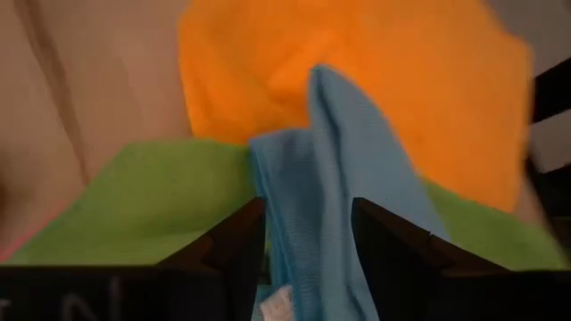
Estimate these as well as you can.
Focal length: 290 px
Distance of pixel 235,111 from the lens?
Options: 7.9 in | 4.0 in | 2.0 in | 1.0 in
7.9 in
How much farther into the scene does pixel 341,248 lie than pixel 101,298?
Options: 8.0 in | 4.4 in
4.4 in
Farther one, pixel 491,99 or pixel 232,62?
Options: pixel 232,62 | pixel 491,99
pixel 491,99
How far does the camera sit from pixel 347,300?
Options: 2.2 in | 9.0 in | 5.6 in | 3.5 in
5.6 in
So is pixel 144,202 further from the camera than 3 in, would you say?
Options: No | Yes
Yes
